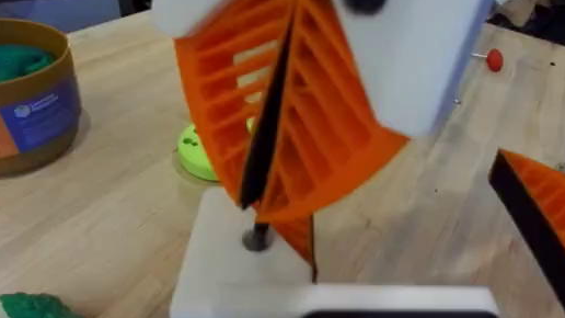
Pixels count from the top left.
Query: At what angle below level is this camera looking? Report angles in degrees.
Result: 40 deg
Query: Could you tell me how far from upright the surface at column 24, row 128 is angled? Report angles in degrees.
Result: 6 deg
